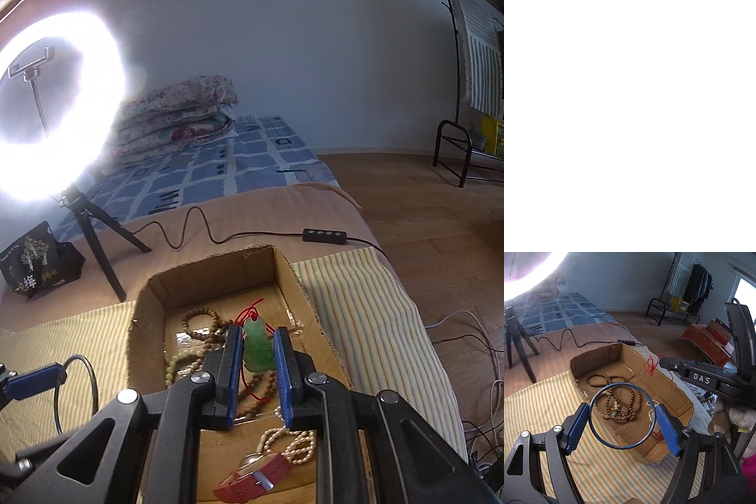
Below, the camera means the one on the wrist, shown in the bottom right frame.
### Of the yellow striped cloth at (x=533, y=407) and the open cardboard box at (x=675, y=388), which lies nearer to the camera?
the yellow striped cloth

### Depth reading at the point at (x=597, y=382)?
about 0.28m

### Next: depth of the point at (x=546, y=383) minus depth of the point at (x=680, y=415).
about -0.04m

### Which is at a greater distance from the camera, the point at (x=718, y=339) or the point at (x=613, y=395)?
the point at (x=718, y=339)

